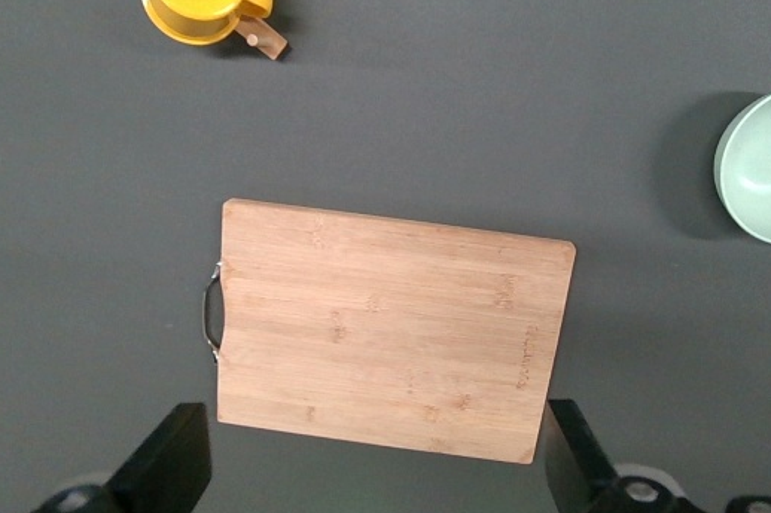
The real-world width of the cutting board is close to 13 inches.
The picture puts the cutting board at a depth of 22 inches.
